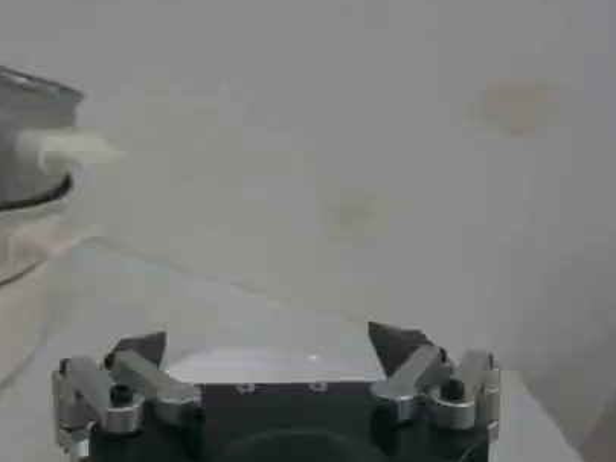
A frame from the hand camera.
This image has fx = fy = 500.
- deeper of the surface at (375, 253) and the surface at (26, 343): The surface at (375, 253)
- depth at the surface at (453, 12): 0.586 m
- viewer distance to the surface at (6, 96): 0.267 m
- further back: the surface at (212, 327) or the surface at (610, 227): The surface at (610, 227)
